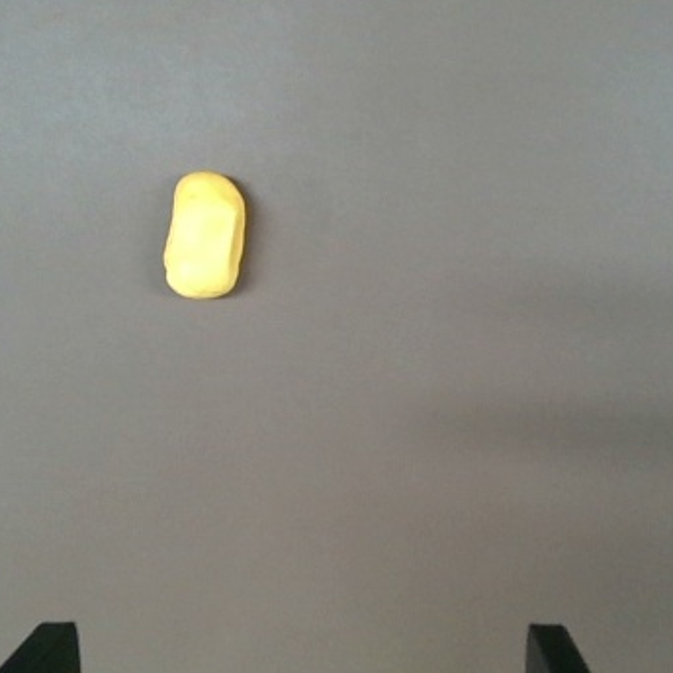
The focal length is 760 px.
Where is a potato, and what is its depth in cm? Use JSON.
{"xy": [204, 235], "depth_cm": 54.3}
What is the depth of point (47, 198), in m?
0.589
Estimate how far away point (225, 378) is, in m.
0.619
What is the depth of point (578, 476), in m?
0.628
